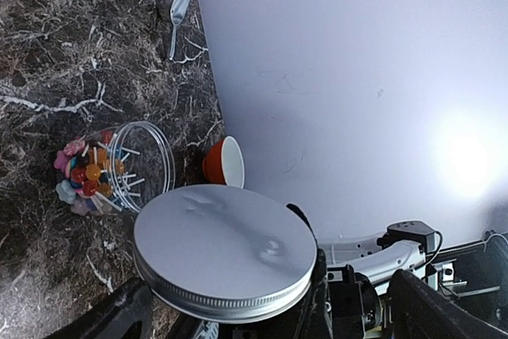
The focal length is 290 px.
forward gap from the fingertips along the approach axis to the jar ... 25.5 cm
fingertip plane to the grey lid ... 1.8 cm
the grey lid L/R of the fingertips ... left
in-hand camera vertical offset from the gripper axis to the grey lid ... 0.3 cm up
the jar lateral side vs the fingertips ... left
